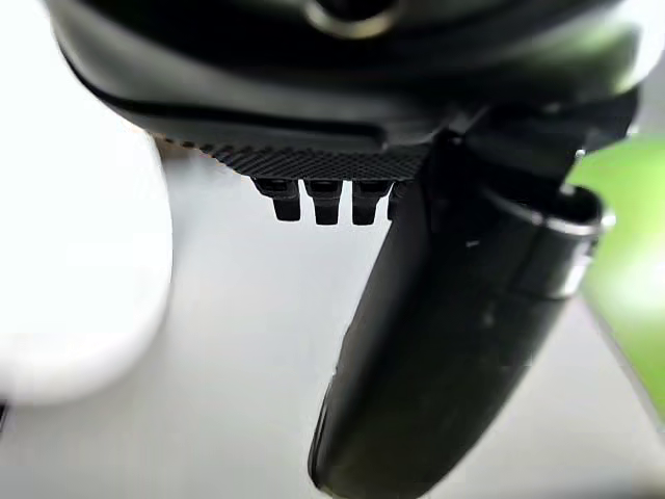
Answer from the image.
Q: Which is farther from the spot the photo was taken from, the spot at (326, 199) or the spot at (530, 60)? Answer in a sentence.
A: Comparing the spot at (530, 60) and the spot at (326, 199), the more distant object is the spot at (326, 199).
Q: please estimate depth for the spot at (489, 132)
I need it in inches. Round it. Answer in a sentence.
A: From the viewpoint of this photo, the spot at (489, 132) is 2 inches away.
Q: Estimate the distance between the camera and the spot at (491, 342). I need it in inches. Round it. Answer in a sentence.
A: The camera is separated from the spot at (491, 342) by 2 inches.
Q: What's the depth of the spot at (527, 279) in this frame? I need it in inches. Round it. Answer in a sentence.
A: From the viewpoint of this photo, the spot at (527, 279) is 2 inches away.
Q: What distance separates the spot at (575, 102) from the camera? I need it in inches. Round it. Answer in a sentence.
A: The distance between the camera and the spot at (575, 102) comes out to 2 inches.
